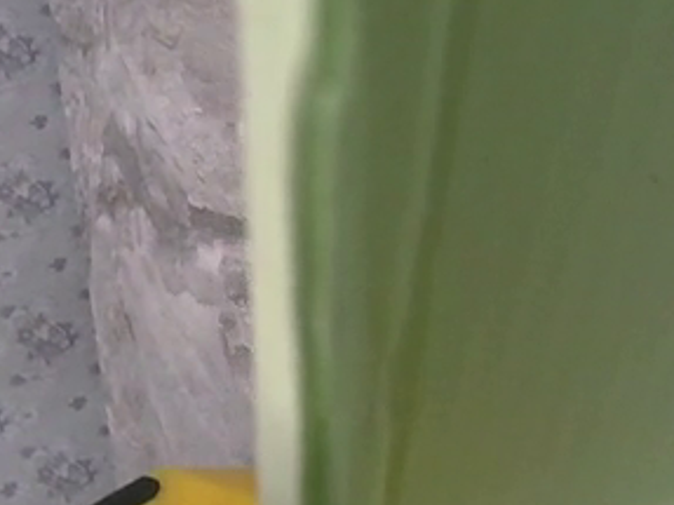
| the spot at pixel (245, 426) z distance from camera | 41 cm |
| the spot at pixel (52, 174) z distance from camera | 73 cm |
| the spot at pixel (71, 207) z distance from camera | 73 cm |
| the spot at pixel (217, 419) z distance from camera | 45 cm |
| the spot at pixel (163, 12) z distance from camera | 43 cm |
